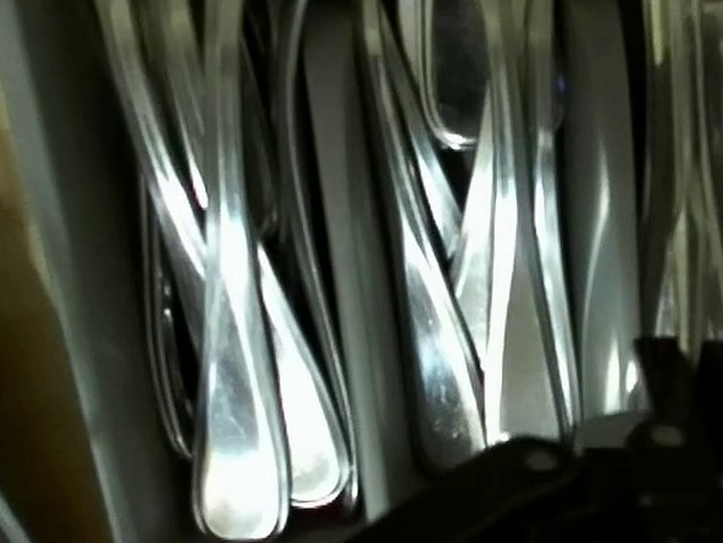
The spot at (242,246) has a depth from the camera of 7.9in.
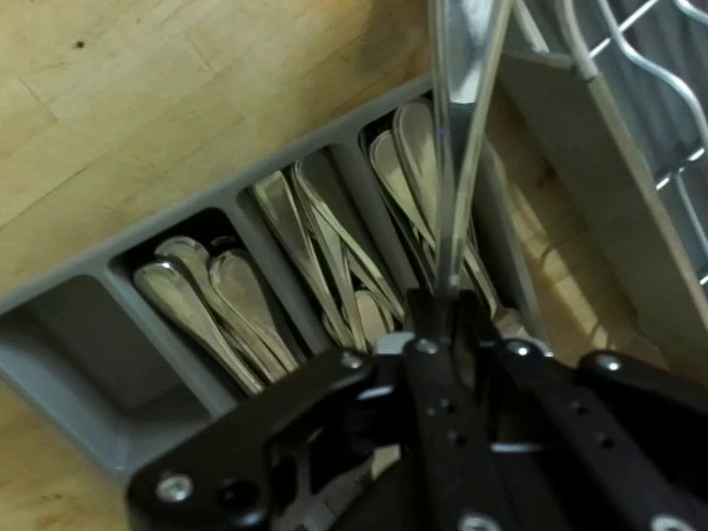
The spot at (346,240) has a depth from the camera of 11.4in.
